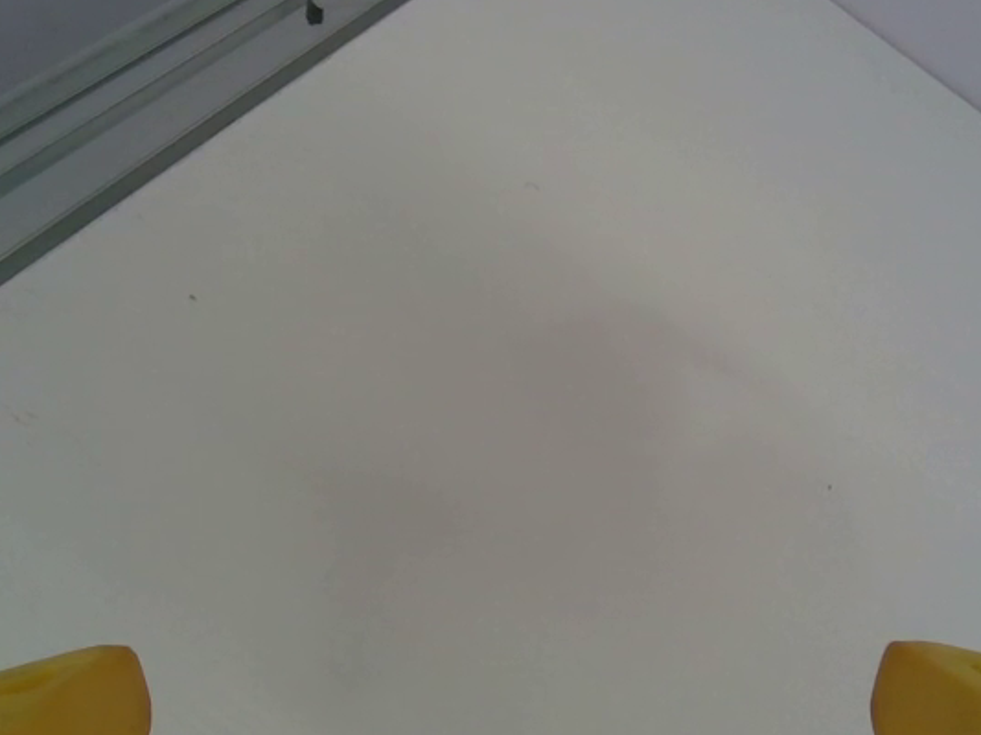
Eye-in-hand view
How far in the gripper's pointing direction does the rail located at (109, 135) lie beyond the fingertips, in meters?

~0.234 meters

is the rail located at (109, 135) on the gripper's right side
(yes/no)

no

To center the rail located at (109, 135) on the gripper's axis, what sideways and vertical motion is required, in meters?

0.164 meters to the left and 0.044 meters up

